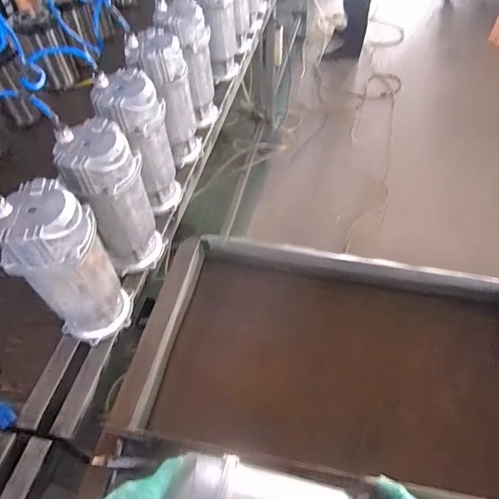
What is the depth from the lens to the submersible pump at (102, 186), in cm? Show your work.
Opposite edges: (65, 127), (153, 266)
Physical size parallel to the image plane: about 31.6 cm
Size in pixels = sqrt((153 - 65)^2 + (266 - 127)^2) = 165 px
Focal length: about 420 px
Distance from the camera = focal length * physical size / size in pixels = 420 * 31.6 / 165 = 80.4 cm
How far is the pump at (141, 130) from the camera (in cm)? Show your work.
Opposite edges: (102, 72), (178, 203)
Physical size parallel to the image plane: about 33.2 cm
Size in pixels = sqrt((178 - 102)^2 + (203 - 72)^2) = 151 px
Distance from the camera = focal length * physical size / size in pixels = 420 * 33.2 / 151 = 92.3 cm
